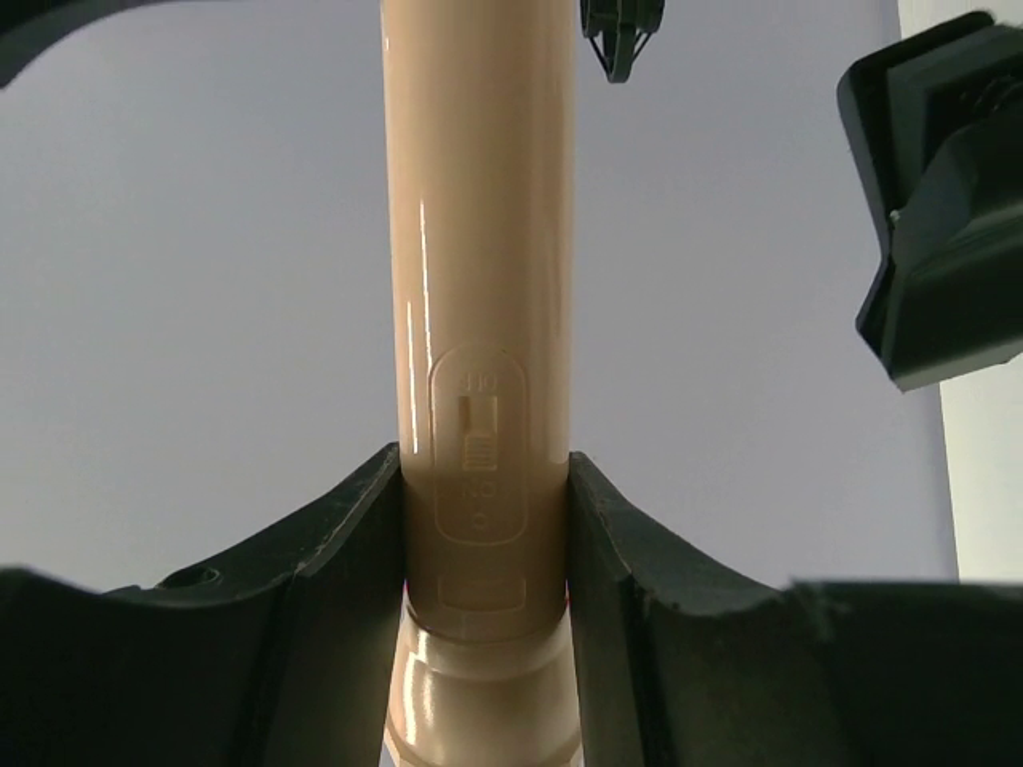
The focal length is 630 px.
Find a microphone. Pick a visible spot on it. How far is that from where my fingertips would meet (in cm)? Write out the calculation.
Where the fingertips would meet: at (487, 463), depth ≈ 14.9 cm
Microphone: at (480, 240), depth ≈ 10.3 cm
Ahead = object depth − fingertip depth = 10.3 − 14.9 = -4.6 cm
Right of the fingertips ≈ 0.0 cm
Down from the fingertips ≈ -4.2 cm
Total distance = √(ahead² + right² + down²) = √((-4.6)² + 0.0² + (-4.2)²) = 6.2 cm
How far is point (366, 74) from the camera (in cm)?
64.4
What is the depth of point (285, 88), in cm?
64.4
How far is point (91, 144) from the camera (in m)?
0.654
